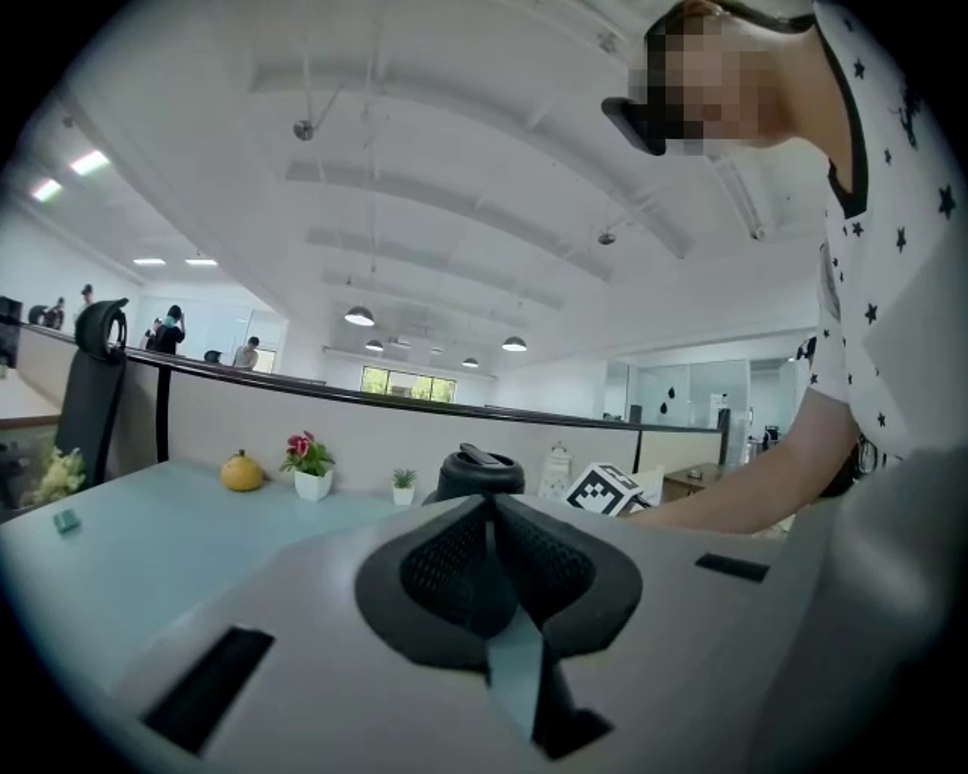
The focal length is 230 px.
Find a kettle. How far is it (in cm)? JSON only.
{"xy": [471, 473], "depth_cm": 22.0}
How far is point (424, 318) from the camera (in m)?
6.02
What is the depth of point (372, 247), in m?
3.60
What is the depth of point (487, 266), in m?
4.17
